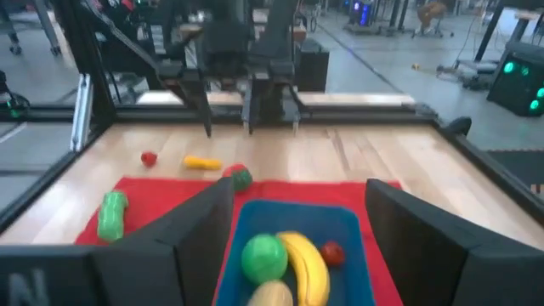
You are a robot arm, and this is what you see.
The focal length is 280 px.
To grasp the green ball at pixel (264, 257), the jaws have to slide left.
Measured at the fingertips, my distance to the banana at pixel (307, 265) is 19.8 cm.
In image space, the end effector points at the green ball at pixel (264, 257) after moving down.
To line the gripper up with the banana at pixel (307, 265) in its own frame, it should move 2.5 cm to the right and 15.1 cm down.
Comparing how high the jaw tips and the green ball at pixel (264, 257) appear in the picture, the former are higher.
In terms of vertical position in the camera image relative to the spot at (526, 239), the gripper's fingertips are further up.
